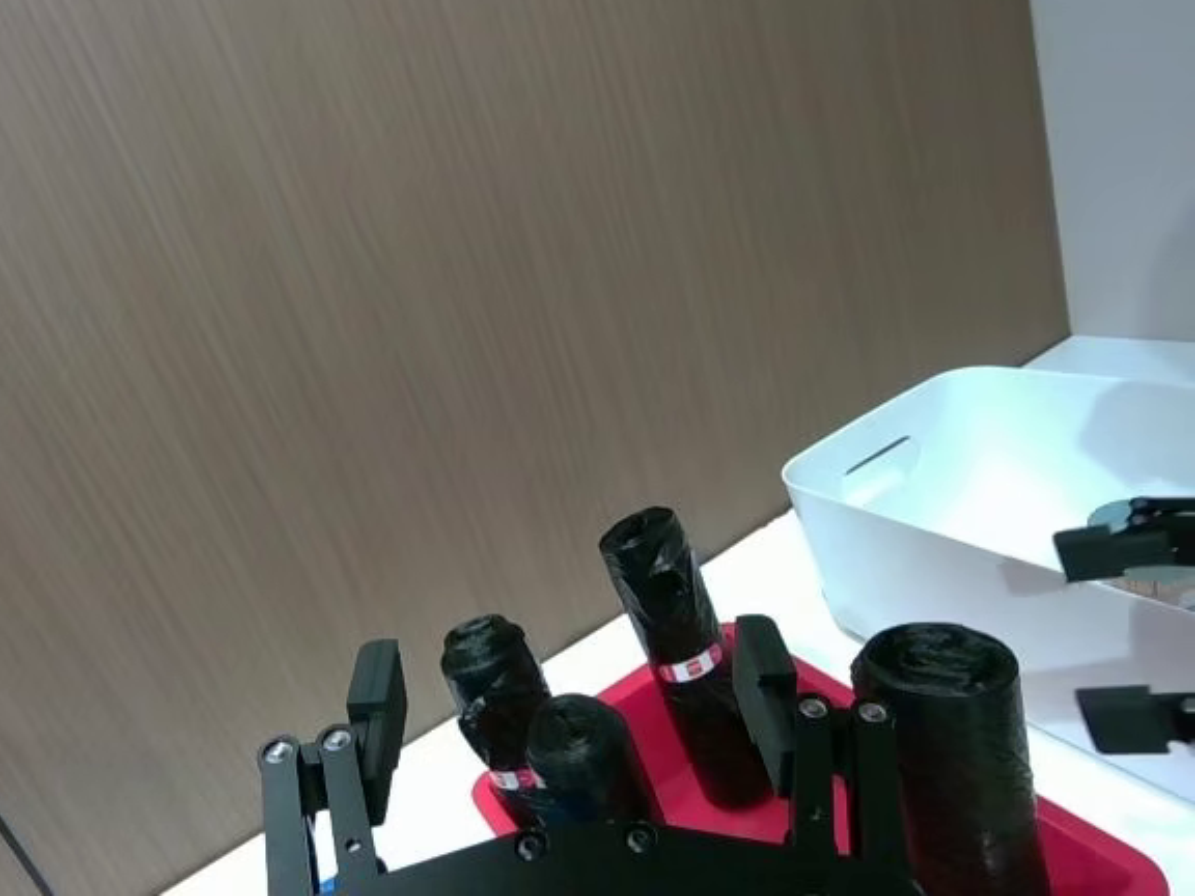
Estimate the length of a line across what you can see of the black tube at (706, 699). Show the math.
Actual span: about 16.2 cm
Edge pixels: (631, 515), (749, 802)
Apparent span = sqrt((749 - 631)^2 + (802 - 515)^2) = 310 px
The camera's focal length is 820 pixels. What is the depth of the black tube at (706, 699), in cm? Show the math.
Distance = focal length * actual span / apparent span = 820 * 16.2 / 310 = 42.9 cm
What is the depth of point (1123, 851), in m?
0.286
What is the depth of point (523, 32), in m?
0.549
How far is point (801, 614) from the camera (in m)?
0.570
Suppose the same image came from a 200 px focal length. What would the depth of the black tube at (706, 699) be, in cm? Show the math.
Distance = focal length * actual span / apparent span = 200 * 16.2 / 310 = 10.5 cm
